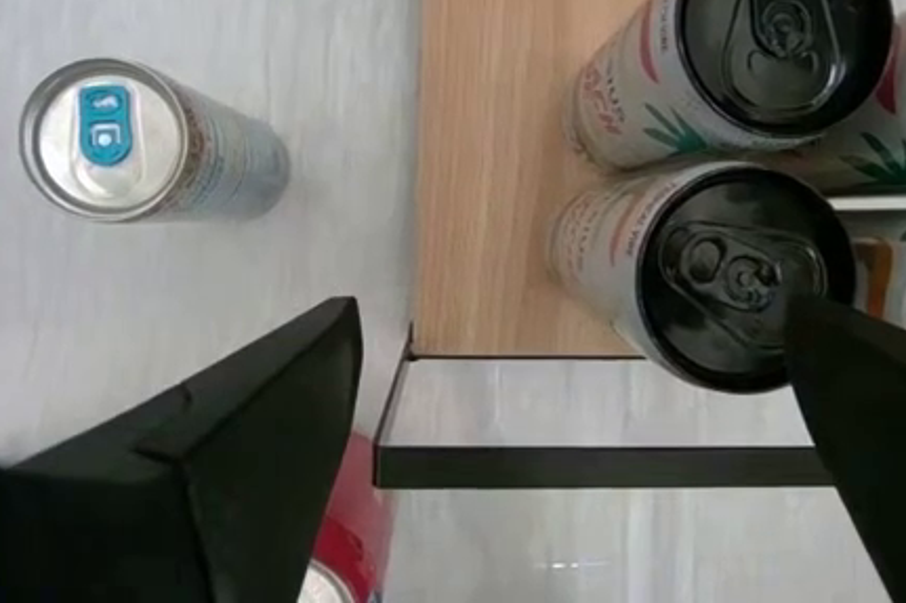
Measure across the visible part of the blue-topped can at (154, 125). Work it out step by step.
Actual span ≈ 4.7 cm
Edges: (154, 70), (154, 219)
Span in the image = 219 - 70 = 149 px
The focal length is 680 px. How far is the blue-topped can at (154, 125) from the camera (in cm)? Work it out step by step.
Depth = focal length * actual span / span in the image = 680 * 4.7 / 149 = 21.4 cm
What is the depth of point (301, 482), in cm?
8.1
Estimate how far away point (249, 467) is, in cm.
6.7
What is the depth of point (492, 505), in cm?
35.9
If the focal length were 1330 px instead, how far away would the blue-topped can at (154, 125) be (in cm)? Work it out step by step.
Depth = focal length * actual span / span in the image = 1330 * 4.7 / 149 = 42.0 cm
